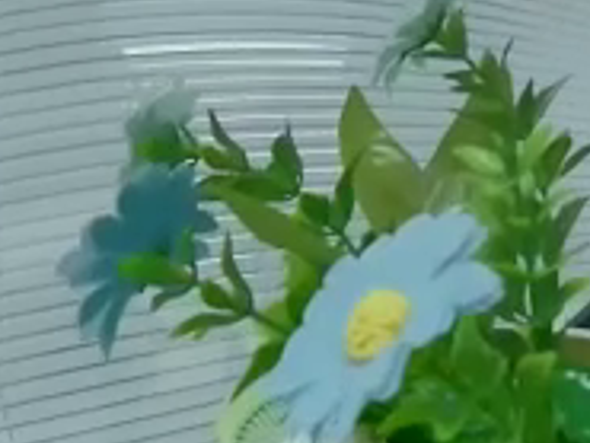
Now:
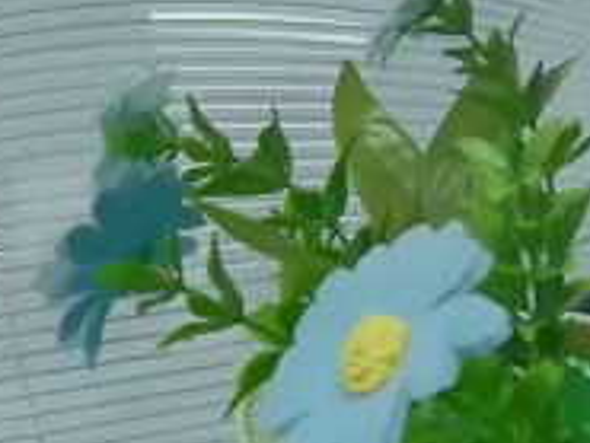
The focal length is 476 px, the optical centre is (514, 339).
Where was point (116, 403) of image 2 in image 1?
out of view
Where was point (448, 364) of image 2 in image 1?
moved
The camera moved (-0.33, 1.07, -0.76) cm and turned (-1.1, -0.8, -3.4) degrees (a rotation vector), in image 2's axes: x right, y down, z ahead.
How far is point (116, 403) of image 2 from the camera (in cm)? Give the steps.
Match in image 1: out of view, so can't triangulate
Depth ≈ 43.0 cm
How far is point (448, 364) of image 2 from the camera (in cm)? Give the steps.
Match in image 1: it moved, so can't triangulate
Depth ≈ 6.3 cm
